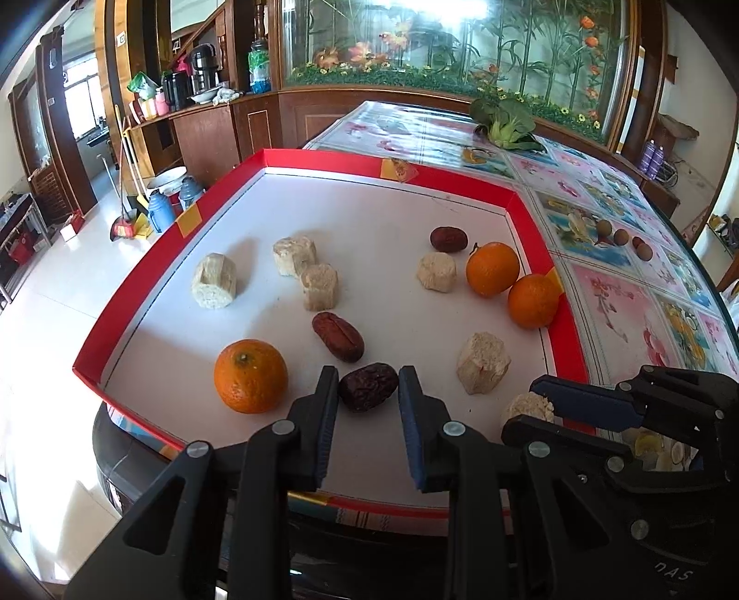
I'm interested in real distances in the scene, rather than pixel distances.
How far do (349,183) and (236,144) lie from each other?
4.072ft

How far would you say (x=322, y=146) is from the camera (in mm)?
318

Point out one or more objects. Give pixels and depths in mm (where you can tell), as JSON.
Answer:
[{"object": "beige chunk", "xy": [482, 362], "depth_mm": 117}, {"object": "flowery cloth", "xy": [619, 295]}, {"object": "leafy green vegetable", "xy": [506, 122], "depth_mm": 371}, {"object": "red-rimmed white tray", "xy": [138, 295], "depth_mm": 131}, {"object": "wrinkled dark date", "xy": [368, 387], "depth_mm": 109}]

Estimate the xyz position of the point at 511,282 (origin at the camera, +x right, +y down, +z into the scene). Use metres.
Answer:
(0.085, -0.013, 0.151)

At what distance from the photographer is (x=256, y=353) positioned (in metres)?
0.10

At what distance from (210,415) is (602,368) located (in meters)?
0.23

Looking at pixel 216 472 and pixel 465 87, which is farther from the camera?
pixel 465 87

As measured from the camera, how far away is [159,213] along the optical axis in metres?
1.13

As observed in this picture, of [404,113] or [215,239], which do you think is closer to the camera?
[215,239]

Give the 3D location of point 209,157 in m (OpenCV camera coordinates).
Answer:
(-0.810, -0.764, 1.166)

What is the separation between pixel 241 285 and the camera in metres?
0.16

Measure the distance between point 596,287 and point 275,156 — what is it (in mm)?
323

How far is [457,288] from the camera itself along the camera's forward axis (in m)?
0.17

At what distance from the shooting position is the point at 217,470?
0.06 metres

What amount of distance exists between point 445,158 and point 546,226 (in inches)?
6.61

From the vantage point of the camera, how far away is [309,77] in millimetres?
1001

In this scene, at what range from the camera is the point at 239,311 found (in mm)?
145

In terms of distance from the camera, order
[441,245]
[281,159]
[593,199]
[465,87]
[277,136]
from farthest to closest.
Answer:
[277,136]
[465,87]
[593,199]
[281,159]
[441,245]
